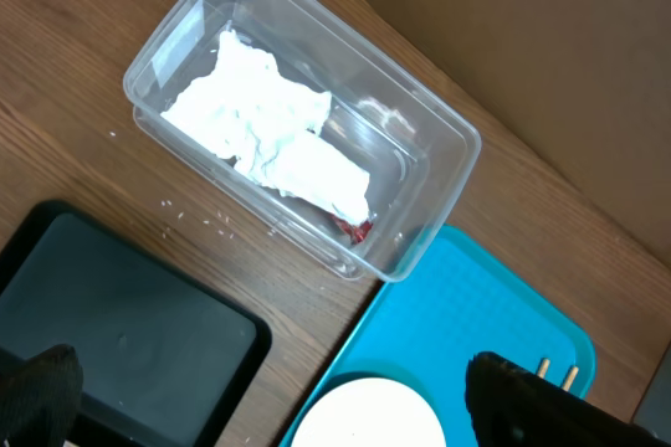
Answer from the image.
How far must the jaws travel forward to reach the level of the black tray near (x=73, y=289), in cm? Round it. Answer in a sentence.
Ignoring sideways offset, the black tray near (x=73, y=289) is ahead of the fingertips along the approach axis by 27 centimeters.
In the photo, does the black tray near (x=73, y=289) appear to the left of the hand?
Yes.
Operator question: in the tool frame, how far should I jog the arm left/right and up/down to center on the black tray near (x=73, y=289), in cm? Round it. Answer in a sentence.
The alignment correction needed for the black tray near (x=73, y=289) in the gripper's own frame is 21 centimeters to the left and 17 centimeters down.
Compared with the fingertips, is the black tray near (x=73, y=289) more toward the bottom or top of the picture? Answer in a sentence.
The black tray near (x=73, y=289) is nearer the top of the picture than the fingertips.
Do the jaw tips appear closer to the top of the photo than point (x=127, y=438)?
Yes.
